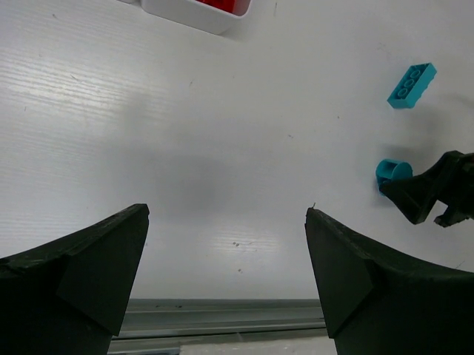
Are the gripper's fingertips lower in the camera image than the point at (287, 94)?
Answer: Yes.
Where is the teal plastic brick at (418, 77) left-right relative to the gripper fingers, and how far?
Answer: To be in line with the teal plastic brick at (418, 77), the fingertips should slide 25.7 cm to the right.
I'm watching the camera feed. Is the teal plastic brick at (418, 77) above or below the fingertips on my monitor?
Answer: In the image, the teal plastic brick at (418, 77) is above the fingertips.
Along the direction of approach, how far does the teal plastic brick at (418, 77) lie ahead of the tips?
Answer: The fingertips would draw level with the teal plastic brick at (418, 77) after a forward move of 28.6 cm.
